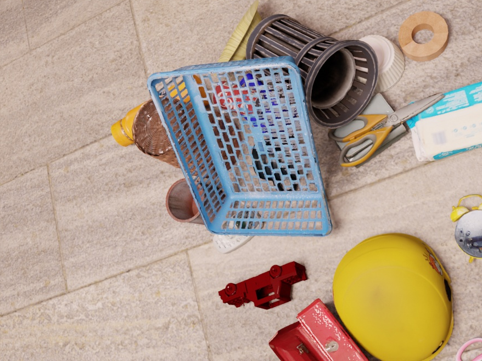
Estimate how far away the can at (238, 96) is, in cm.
99.4
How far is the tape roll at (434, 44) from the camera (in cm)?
98.6
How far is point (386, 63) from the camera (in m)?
0.96
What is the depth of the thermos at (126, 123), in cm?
115.3
